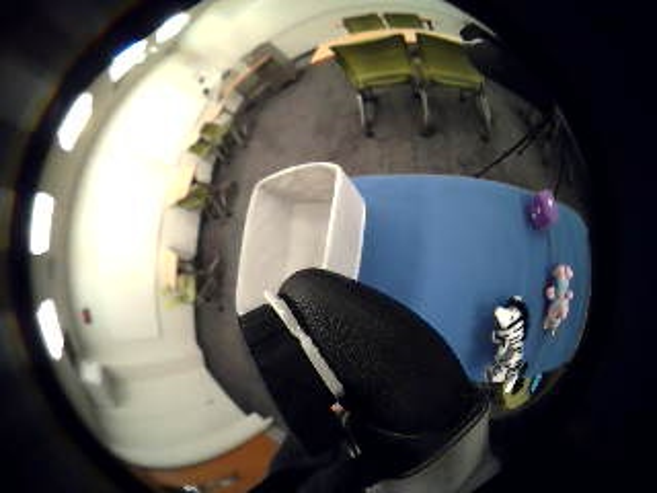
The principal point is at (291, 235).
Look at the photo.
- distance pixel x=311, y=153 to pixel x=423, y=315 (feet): 5.2
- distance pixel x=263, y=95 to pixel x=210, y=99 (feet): 3.9
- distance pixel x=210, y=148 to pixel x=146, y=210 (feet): 5.0
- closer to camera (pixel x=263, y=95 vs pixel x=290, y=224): pixel x=290, y=224
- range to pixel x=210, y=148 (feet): 8.0
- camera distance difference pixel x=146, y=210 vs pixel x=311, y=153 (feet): 1.4
